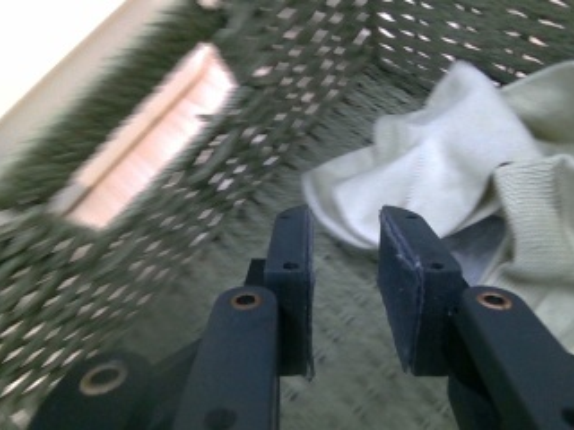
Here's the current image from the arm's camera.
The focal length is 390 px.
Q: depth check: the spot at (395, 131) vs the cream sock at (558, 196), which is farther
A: The spot at (395, 131) is further.
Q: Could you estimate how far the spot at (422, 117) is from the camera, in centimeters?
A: Approximately 17 centimeters.
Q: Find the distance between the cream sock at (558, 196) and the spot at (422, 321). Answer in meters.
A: About 0.07 meters apart.
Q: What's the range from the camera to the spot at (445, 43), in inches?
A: Somewhere near 7 inches.
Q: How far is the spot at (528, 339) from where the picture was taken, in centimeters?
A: That's 6 centimeters.
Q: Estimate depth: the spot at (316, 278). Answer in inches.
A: The depth is 8 inches.
